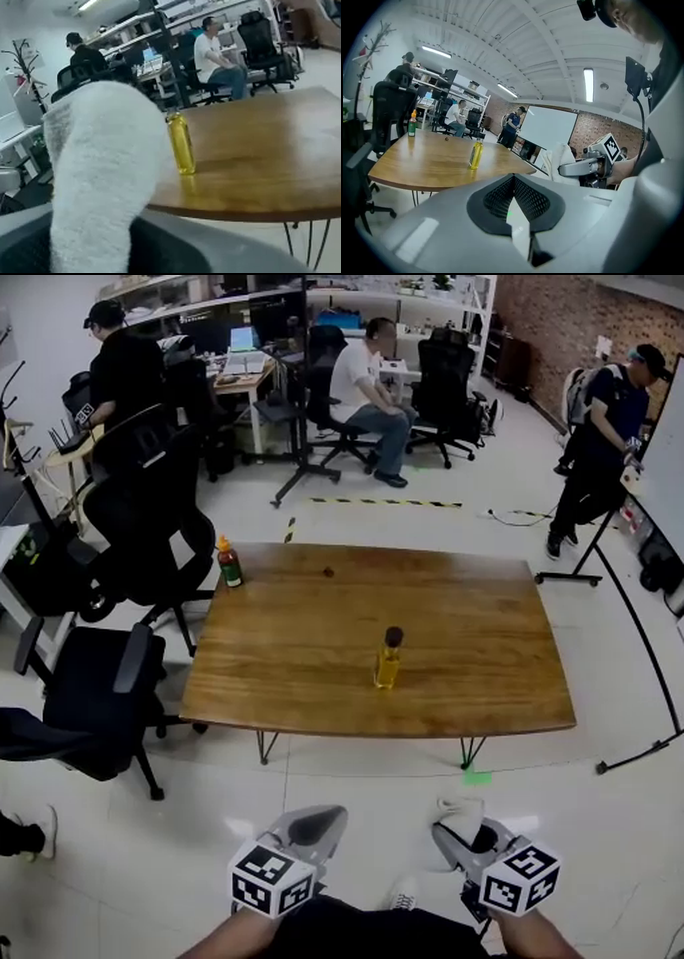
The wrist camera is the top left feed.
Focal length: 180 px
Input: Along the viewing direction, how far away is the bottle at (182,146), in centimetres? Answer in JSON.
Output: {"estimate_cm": 43.7}
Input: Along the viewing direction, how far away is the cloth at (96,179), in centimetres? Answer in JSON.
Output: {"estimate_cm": 6.7}
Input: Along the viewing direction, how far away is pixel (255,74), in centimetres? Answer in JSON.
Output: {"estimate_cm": 294.6}
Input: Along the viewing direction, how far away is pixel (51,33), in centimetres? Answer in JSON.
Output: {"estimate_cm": 265.6}
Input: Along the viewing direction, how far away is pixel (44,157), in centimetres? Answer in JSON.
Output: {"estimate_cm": 184.8}
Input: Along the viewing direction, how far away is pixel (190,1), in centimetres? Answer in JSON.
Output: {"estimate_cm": 319.6}
